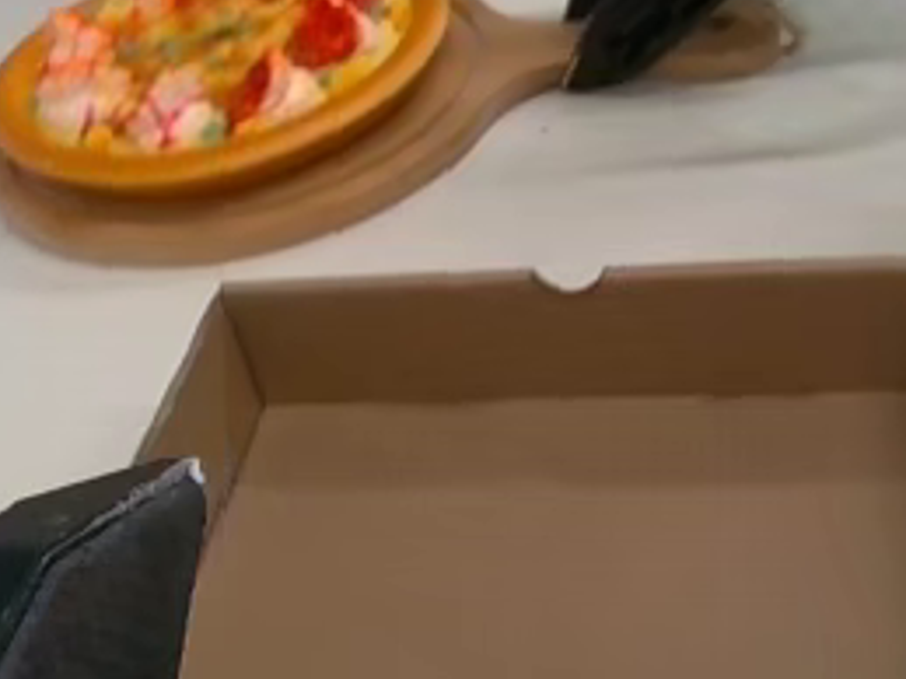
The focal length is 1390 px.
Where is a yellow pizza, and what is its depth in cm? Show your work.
Position in the image: (204, 54)
Edges: (33, 84), (409, 5)
Apparent size = sqrt((409 - 33)^2 + (84 - 5)^2) = 384 px
True size ≈ 14.2 cm
Depth = focal length * true size / apparent size = 1390 * 14.2 / 384 = 51.4 cm
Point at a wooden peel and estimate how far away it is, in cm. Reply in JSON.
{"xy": [494, 64], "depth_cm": 51.2}
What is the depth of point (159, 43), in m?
0.52
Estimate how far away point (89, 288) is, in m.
0.47
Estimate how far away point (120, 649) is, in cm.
8.1
